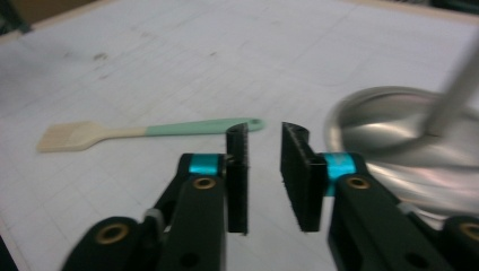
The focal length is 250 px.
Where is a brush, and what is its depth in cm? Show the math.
Position in the image: (146, 131)
Endpoints: (40, 140), (249, 117)
Size in the image = √((249 - 40)² + (140 - 117)²) = 210 px
Physical size ≈ 19.7 cm
Distance = focal length × physical size / size in the image = 250 × 19.7 / 210 = 23.5 cm
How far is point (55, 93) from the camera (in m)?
0.28
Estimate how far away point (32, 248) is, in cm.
16.3
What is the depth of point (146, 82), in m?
0.28
